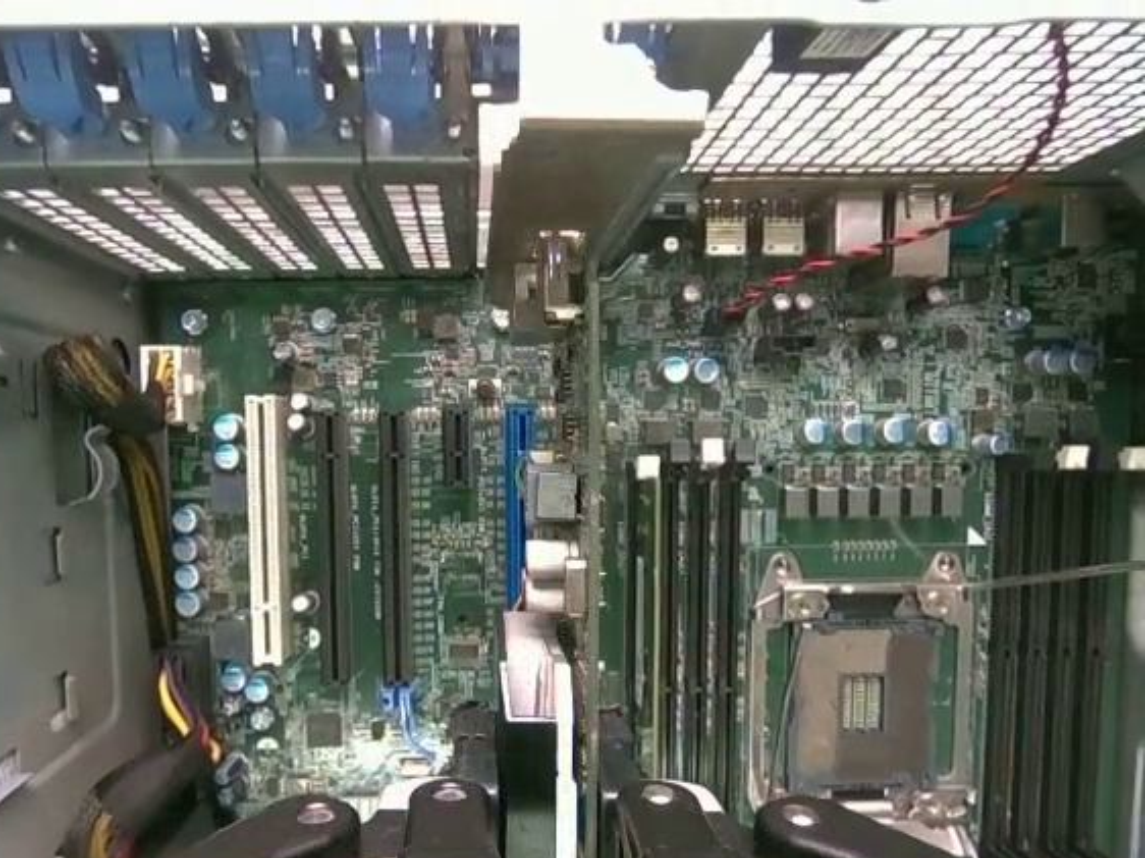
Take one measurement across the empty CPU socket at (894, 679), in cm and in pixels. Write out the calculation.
Actual size ≈ 7.6 cm
Endpoints: (752, 679), (972, 679)
Size in pixels = 972 − 752 = 220 px
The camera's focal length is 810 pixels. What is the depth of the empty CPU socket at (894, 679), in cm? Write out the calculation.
Distance = focal length × actual size ÷ size in pixels = 810 × 7.6 ÷ 220 = 28.0 cm
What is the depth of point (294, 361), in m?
0.261
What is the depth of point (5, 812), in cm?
18.2
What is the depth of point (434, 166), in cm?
15.7
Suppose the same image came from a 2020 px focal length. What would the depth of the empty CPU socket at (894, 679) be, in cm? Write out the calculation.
Distance = focal length × actual size ÷ size in pixels = 2020 × 7.6 ÷ 220 = 69.8 cm
